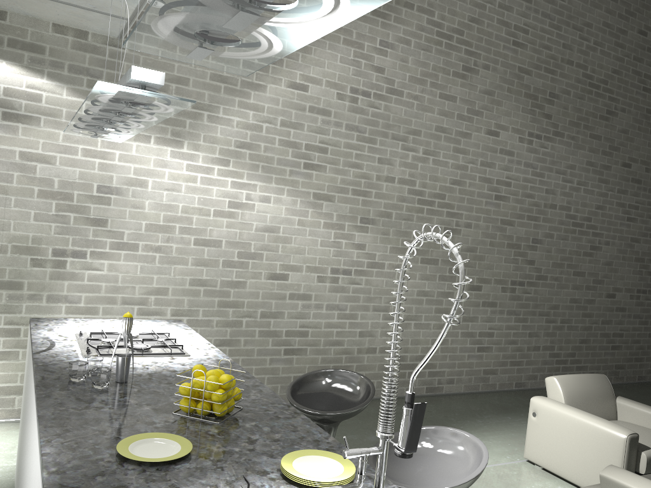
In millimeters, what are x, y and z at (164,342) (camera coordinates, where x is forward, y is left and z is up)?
(2924, 836, -513)

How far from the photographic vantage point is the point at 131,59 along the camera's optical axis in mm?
4447

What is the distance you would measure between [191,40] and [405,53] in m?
4.90

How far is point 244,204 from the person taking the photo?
16.4ft

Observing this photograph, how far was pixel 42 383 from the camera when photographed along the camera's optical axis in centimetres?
218

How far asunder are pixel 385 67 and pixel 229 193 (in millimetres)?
2048

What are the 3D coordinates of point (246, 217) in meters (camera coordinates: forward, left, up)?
(5.00, 0.70, 0.23)

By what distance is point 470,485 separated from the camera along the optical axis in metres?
1.99

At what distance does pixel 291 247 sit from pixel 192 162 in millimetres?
1183

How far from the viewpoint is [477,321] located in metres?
6.42

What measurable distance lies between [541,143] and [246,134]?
12.1 ft

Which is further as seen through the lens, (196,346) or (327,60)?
(327,60)

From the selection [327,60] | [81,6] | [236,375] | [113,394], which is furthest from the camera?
[327,60]

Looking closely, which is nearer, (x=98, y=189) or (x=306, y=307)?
(x=98, y=189)

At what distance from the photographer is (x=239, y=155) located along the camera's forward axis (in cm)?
493

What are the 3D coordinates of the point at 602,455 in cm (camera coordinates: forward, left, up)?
(392, -193, -148)

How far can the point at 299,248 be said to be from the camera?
5.27 meters

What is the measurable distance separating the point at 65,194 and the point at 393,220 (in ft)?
10.0

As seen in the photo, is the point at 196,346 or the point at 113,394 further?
the point at 196,346

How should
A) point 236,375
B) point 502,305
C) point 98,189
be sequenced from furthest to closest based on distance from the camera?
point 502,305
point 98,189
point 236,375

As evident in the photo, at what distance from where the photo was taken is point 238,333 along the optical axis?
16.6 feet

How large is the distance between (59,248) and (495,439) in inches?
157

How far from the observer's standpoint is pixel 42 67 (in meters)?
4.16
